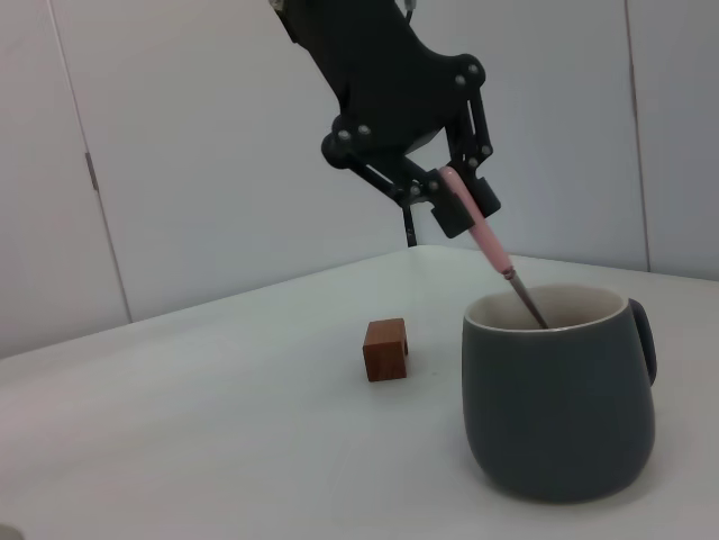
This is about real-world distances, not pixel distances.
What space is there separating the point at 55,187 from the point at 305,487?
1.888ft

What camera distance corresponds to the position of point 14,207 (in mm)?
785

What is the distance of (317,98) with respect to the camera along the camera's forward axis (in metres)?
0.917

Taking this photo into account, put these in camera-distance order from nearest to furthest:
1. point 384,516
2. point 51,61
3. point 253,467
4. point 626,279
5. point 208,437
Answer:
point 384,516
point 253,467
point 208,437
point 626,279
point 51,61

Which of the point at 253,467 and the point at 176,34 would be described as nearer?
the point at 253,467

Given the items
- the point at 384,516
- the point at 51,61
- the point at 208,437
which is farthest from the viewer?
the point at 51,61

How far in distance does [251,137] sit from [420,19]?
0.267m

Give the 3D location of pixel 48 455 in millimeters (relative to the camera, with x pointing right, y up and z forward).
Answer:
(-222, -128, 479)

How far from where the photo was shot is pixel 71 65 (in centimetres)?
78.6

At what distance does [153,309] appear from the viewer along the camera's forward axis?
34.04 inches

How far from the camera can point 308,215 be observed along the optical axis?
0.937 meters

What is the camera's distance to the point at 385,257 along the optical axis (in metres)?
0.985

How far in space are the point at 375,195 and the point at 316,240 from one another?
0.363ft

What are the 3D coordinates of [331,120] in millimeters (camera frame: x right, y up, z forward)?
(-48, 206, 930)

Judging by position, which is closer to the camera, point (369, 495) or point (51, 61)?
point (369, 495)

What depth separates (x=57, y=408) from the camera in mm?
572

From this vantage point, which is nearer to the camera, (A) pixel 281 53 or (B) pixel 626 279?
(B) pixel 626 279

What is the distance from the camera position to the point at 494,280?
0.750 m

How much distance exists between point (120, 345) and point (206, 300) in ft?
0.568

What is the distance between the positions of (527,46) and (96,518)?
62.0 centimetres

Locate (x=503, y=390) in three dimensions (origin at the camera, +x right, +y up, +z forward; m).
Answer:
(0.064, -0.056, 0.318)

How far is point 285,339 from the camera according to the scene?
2.165ft

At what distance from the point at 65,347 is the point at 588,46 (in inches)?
25.25
